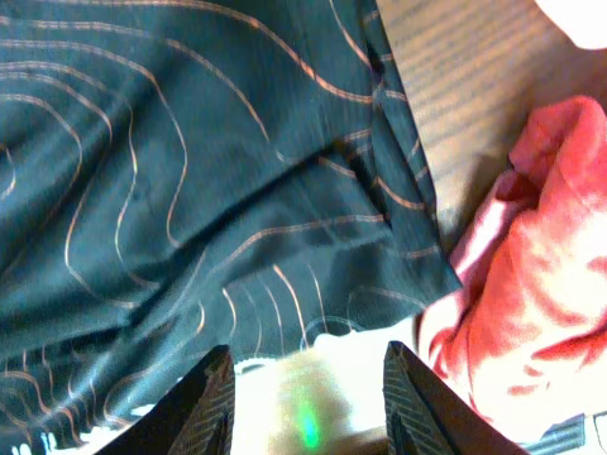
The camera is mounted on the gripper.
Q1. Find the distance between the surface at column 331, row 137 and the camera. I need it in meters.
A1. The surface at column 331, row 137 sits about 0.152 meters away.

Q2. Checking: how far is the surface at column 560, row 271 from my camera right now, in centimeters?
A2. Its depth is about 14.8 centimeters.

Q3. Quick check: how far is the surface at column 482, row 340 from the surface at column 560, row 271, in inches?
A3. The distance is about 2.1 inches.

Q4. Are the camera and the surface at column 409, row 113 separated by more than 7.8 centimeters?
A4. Yes.

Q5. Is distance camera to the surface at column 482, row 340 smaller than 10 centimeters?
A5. No.

